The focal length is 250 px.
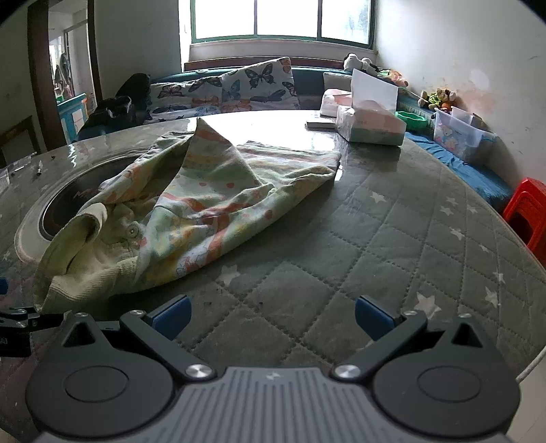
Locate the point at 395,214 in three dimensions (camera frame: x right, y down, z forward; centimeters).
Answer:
(14.2, -2.6, 27.0)

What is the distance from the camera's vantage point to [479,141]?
1.10m

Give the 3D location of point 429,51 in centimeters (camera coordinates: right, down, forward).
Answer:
(137.3, -162.3, 145.1)

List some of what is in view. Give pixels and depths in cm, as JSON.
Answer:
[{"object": "pale green garment", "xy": [191, 211], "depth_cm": 24.1}, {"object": "quilted table", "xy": [392, 238], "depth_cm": 23.8}]

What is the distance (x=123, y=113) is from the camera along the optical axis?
1263mm

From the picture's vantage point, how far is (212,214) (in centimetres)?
24.1

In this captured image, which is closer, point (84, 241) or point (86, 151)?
point (84, 241)

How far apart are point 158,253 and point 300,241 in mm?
126

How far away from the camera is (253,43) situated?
6.775 feet

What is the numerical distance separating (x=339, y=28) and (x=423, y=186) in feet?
9.82

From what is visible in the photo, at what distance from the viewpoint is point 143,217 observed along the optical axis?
247 millimetres

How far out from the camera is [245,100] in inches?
67.45

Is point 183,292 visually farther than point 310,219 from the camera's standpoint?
No

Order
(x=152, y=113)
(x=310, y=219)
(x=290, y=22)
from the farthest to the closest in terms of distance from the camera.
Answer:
(x=290, y=22) > (x=152, y=113) > (x=310, y=219)

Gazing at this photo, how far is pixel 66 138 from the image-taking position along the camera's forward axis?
6.983 ft

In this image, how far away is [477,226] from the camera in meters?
0.26

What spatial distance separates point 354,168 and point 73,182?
0.49 m

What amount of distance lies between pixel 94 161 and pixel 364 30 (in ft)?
10.60
